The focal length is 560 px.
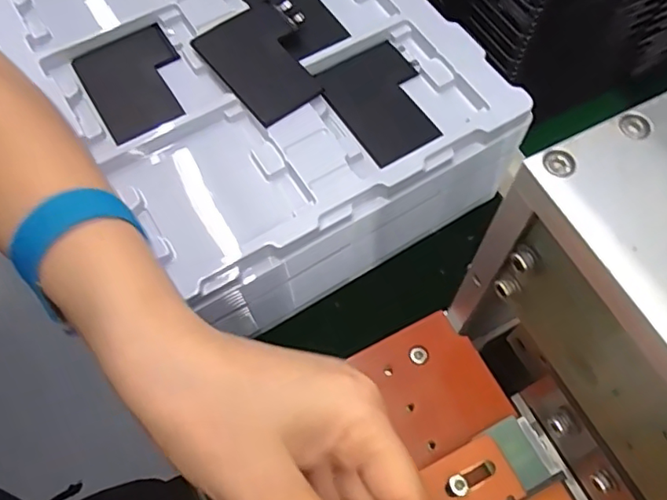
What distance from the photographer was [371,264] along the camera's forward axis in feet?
1.352

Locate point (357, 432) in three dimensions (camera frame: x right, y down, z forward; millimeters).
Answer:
(8, 63, 195)

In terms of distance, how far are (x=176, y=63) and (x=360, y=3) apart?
5.37 inches

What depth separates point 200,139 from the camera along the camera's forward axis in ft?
1.194

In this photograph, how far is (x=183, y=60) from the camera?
1.278ft

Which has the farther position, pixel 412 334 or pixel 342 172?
pixel 342 172

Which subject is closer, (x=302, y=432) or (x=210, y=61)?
(x=302, y=432)

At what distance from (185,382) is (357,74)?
0.863 ft

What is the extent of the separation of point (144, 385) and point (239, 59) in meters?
0.257

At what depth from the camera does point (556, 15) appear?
36.0cm

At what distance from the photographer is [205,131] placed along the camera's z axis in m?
0.363

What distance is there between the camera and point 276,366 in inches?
7.99

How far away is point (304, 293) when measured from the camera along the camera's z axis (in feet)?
1.247

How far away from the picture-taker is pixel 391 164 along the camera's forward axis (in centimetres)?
33.7

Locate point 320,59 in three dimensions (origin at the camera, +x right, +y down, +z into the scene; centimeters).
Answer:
(-0.9, -12.8, 37.7)

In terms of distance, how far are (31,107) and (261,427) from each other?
202 millimetres

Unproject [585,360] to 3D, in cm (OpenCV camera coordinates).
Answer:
(8.7, 3.8, 19.3)

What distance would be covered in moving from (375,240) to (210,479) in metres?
0.223

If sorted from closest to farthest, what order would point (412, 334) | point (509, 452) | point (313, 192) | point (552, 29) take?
1. point (509, 452)
2. point (412, 334)
3. point (313, 192)
4. point (552, 29)

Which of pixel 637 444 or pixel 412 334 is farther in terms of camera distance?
pixel 412 334

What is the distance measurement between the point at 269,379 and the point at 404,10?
29.7cm

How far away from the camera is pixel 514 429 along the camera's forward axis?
0.256 m

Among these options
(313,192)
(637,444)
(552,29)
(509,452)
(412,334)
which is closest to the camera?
(637,444)
